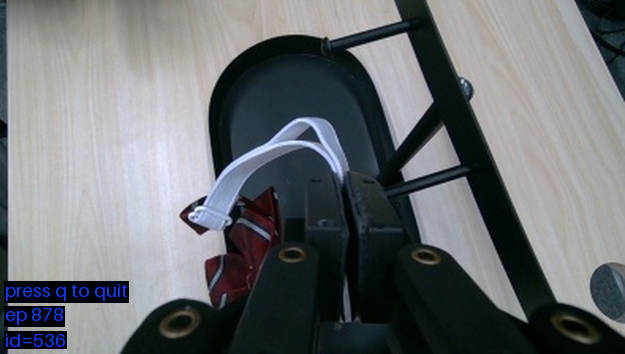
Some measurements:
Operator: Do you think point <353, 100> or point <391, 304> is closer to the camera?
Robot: point <391, 304>
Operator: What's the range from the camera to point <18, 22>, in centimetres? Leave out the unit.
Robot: 35.9
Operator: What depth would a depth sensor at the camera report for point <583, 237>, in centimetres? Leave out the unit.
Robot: 31.5
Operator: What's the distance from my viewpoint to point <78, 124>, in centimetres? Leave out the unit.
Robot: 33.2
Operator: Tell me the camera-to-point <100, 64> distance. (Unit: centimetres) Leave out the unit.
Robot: 34.9
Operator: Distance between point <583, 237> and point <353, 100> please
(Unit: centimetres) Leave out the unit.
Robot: 24.4
